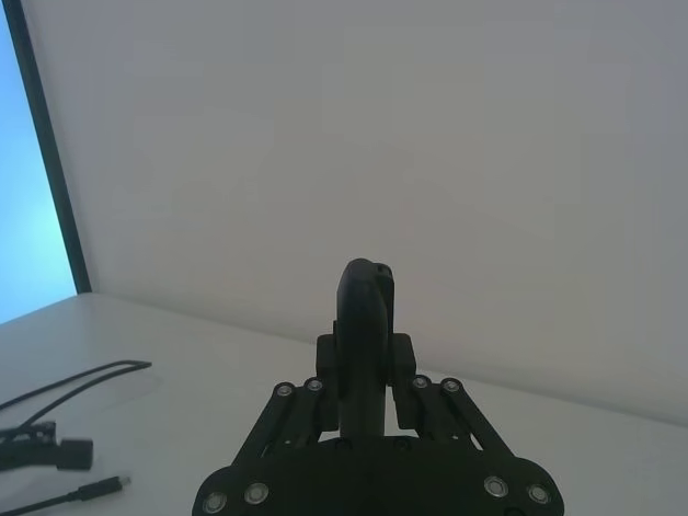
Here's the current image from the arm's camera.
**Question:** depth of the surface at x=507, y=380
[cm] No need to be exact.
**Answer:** 47

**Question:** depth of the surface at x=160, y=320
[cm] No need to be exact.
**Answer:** 62

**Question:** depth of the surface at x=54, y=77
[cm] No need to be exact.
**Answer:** 62

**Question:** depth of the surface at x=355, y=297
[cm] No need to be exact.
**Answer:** 15

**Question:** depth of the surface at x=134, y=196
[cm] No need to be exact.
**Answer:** 63

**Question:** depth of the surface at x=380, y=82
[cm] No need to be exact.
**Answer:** 42

